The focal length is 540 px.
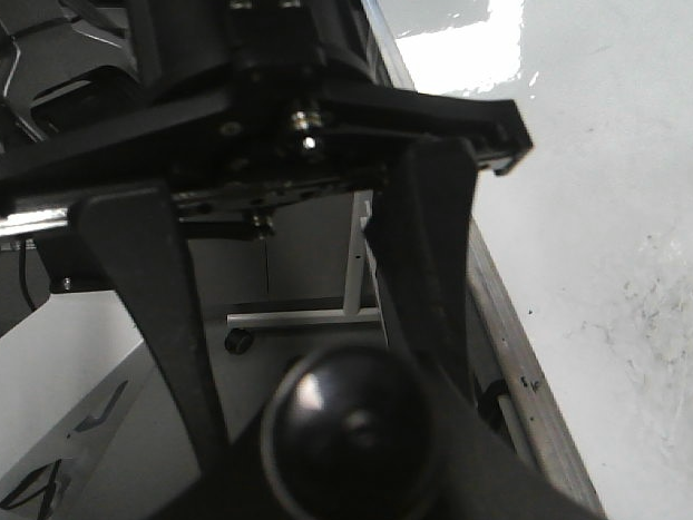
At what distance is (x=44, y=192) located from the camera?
0.436 feet

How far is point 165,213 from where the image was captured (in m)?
0.128

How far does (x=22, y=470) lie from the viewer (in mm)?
405

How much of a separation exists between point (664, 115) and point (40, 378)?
45.9 cm

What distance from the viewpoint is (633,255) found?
0.951ft

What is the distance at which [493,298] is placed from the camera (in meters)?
0.336

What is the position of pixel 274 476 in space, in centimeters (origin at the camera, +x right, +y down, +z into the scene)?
(-0.9, 2.8, 7.3)

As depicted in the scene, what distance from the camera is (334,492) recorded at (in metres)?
0.073

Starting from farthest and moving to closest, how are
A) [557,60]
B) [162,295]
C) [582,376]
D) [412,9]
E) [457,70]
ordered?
[412,9] → [457,70] → [557,60] → [582,376] → [162,295]

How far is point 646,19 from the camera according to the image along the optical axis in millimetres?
348

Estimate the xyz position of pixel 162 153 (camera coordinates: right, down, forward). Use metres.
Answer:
(-0.044, -0.026, 0.132)

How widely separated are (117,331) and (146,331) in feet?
1.129

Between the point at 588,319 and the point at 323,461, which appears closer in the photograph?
the point at 323,461

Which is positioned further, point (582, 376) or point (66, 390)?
point (66, 390)

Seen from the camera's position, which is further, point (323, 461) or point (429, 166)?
point (429, 166)

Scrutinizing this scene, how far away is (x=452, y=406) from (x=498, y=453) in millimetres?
11

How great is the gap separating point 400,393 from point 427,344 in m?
0.061

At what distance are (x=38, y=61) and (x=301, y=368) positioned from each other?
0.311 meters

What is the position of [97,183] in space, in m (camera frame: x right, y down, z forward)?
(-0.061, -0.019, 0.135)

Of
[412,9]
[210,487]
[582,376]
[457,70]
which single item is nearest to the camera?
[210,487]

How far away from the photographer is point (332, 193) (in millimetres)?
162

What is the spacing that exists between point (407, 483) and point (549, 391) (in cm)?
23.2

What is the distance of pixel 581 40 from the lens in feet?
1.265
